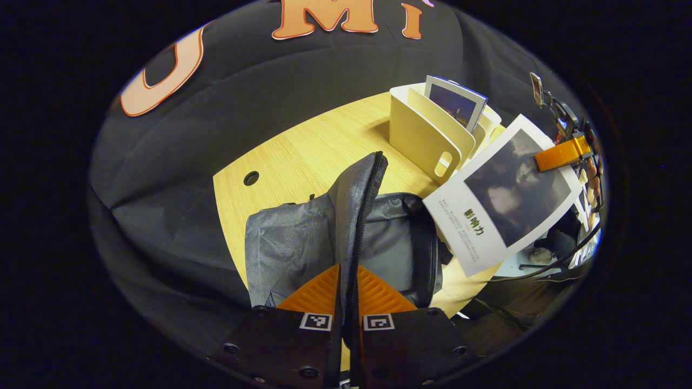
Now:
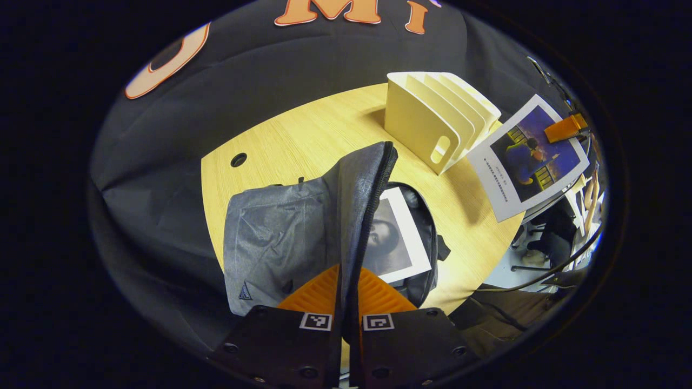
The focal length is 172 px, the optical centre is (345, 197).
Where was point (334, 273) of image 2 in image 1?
on the gripper
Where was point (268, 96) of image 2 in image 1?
[274, 114]
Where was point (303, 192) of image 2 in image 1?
[313, 209]
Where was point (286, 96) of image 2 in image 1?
[291, 113]
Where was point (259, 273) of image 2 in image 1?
[284, 285]
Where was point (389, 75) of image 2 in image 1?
[392, 91]
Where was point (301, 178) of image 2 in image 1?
[312, 195]
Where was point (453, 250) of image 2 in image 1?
[456, 255]
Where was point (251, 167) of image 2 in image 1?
[264, 186]
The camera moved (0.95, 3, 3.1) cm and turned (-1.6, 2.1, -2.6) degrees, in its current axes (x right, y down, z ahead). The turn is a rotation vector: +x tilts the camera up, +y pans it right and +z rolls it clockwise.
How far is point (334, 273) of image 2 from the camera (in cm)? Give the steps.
Match in image 1: it moves with the camera, so can't triangulate
Depth ≈ 12.2 cm
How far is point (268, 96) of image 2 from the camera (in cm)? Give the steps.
Match in image 1: (274, 114)
Lens distortion: too large to triangulate
Depth ≈ 41.7 cm
